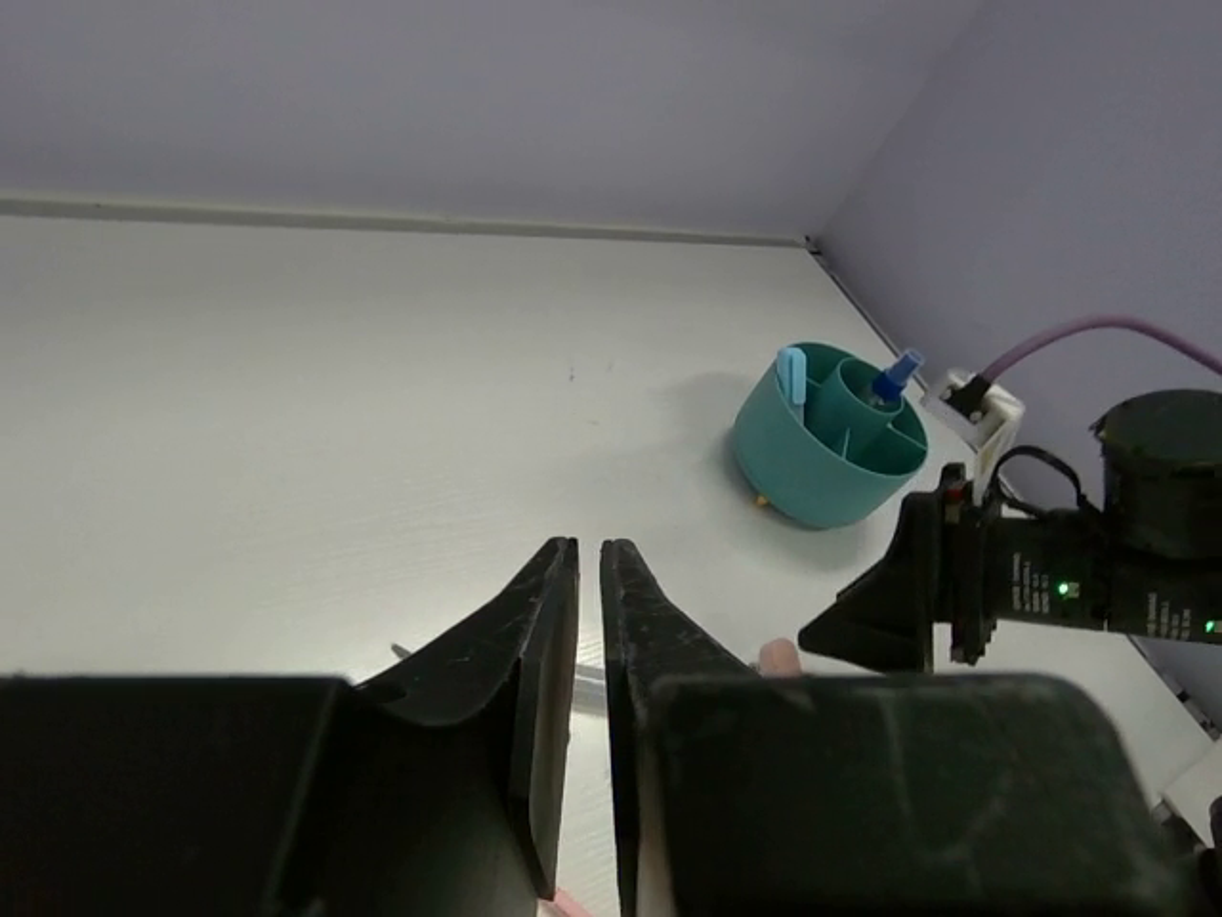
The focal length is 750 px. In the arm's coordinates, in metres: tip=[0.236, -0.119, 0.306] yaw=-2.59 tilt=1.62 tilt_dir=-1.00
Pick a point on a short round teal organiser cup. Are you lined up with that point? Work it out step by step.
Short round teal organiser cup: at (825, 463)
Spot straight below the gripper: (376, 890)
Gap right in the picture ~ 0.263 m
Gap up in the picture ~ 0.294 m
Picture right, in the arm's axes = (cos(yaw), sin(yaw)) = (cos(-2.59), sin(-2.59)) = (-0.852, -0.524)
Picture up, in the arm's axes = (-sin(yaw), cos(yaw)) = (0.524, -0.852)
Move = gap right * picture right + gap up * picture up = 0.263 * (-0.852, -0.524) + 0.294 * (0.524, -0.852) = (-0.070, -0.388) m
Target = tip + move = (0.236, -0.119) + (-0.070, -0.388) = (0.166, -0.507) m
Distance to move = sqrt((-0.070)**2 + (-0.388)**2) = 0.394 m
Lined up (within 0.02 m)? 0.394 >= 0.02, so no
